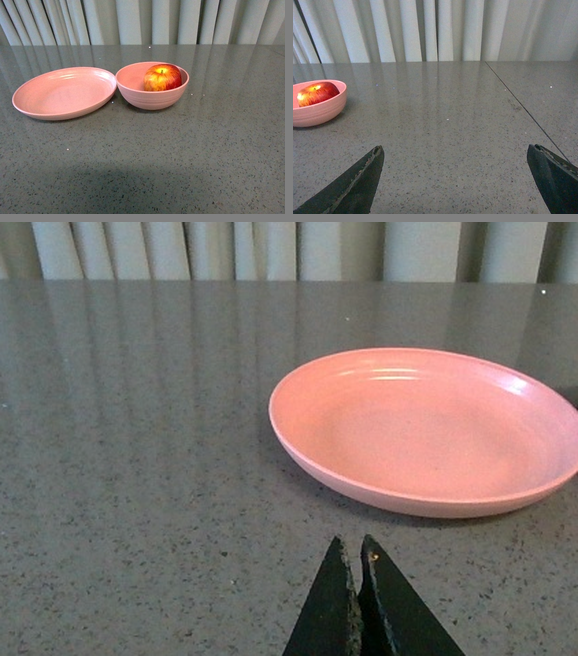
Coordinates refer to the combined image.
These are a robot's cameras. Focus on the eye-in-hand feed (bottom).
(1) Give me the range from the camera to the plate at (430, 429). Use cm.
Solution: 36.4 centimeters
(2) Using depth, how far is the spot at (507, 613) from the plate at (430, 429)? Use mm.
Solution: 152 millimeters
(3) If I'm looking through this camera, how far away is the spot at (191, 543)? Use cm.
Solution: 27.6 centimeters
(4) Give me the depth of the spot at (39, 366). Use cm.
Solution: 47.1 centimeters
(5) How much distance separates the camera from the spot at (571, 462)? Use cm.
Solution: 29.6 centimeters
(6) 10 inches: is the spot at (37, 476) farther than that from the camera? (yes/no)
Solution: yes
